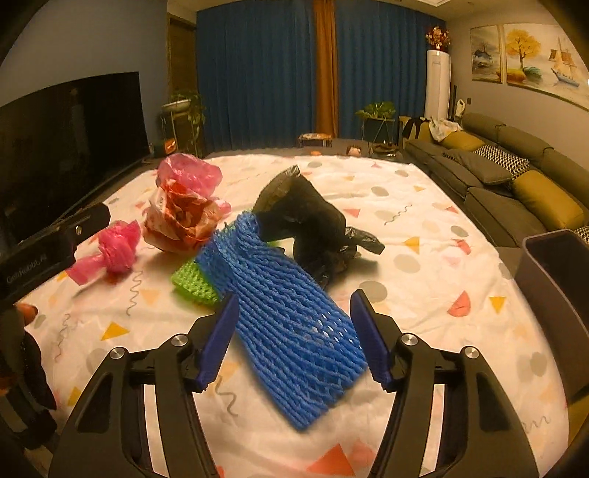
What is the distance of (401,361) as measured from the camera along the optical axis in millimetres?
66

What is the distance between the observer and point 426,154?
169.6cm

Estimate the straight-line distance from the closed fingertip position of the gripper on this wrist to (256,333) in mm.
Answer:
37

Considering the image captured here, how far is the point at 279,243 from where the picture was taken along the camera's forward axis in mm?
255

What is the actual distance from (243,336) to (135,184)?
1.816 ft

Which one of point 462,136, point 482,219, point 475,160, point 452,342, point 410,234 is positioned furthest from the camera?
point 462,136

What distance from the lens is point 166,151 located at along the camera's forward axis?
170.4 centimetres

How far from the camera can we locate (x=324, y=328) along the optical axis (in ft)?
0.46

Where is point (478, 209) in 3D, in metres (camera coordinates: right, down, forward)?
(1.118, -0.185, 1.025)

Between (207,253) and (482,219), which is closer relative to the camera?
(207,253)

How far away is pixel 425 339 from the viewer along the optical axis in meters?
0.15

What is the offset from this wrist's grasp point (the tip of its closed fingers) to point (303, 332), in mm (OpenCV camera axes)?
(6, 22, 7)

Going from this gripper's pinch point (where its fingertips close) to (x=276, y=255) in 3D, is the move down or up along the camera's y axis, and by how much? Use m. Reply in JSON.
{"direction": "up", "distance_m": 0.025}

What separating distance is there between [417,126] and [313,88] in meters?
1.44

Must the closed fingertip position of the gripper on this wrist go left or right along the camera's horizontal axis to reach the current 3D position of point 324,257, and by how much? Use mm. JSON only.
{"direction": "right", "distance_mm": 27}

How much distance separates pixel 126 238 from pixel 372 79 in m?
3.33

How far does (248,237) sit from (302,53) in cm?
323.7

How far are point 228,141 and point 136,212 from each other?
3129mm

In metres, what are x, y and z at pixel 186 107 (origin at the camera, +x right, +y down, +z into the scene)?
(-1.044, -1.311, 1.789)

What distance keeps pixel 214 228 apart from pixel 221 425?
0.18 metres

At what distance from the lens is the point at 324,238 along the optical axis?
0.641 feet

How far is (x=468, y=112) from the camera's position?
1.91 meters

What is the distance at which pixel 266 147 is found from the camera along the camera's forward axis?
308.8 cm

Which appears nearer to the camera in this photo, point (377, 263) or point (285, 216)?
point (285, 216)

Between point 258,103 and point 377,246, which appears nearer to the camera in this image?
point 377,246

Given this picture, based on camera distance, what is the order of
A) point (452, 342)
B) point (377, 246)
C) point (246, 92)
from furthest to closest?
point (246, 92), point (377, 246), point (452, 342)

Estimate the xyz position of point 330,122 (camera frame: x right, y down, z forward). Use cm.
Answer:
(51.9, -162.2, 281.9)
